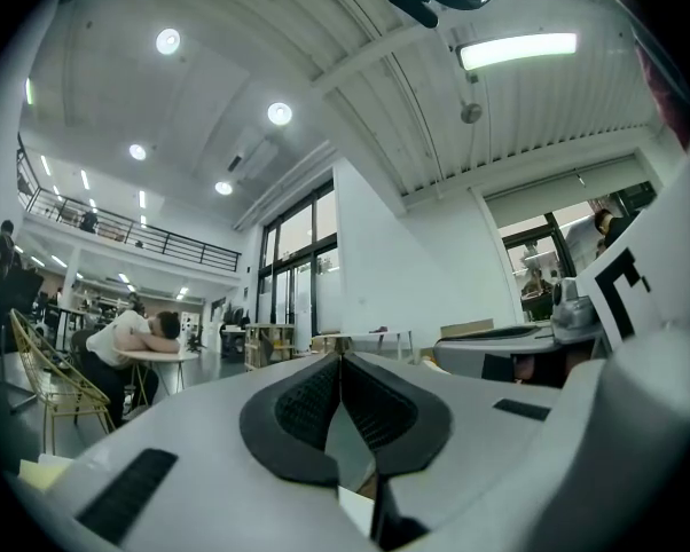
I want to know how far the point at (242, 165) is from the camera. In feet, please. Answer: Roughly 12 feet from the viewpoint.
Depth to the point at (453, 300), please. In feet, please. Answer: Roughly 6 feet.
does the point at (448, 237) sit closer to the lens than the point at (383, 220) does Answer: yep
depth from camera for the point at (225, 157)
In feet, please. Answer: Depth: 12 feet.
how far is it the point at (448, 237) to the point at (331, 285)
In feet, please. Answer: Looks like 7 feet.
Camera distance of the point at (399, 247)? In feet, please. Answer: It's roughly 8 feet from the lens.
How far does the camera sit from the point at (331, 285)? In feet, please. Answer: It's roughly 11 feet from the lens.
